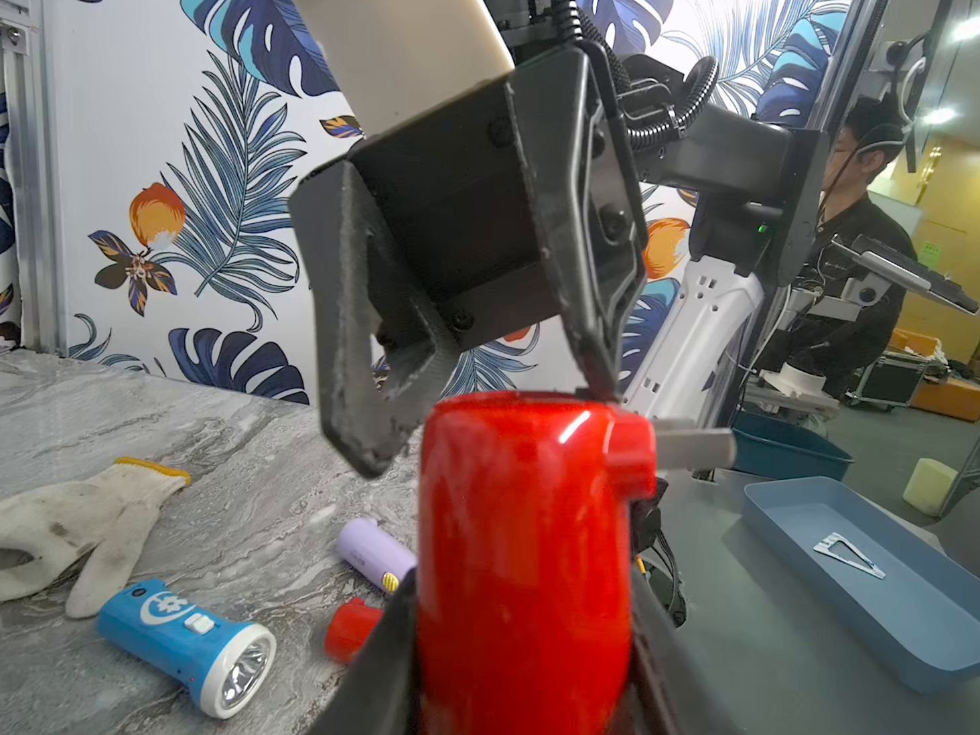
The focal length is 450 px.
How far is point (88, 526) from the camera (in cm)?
36.3
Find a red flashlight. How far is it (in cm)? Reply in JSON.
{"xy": [519, 517], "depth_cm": 6.4}
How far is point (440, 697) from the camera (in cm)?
6.6
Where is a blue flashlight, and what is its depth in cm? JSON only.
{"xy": [187, 638], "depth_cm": 28.9}
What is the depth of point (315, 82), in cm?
59.8
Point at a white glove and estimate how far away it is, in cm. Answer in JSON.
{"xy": [46, 525], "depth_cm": 34.3}
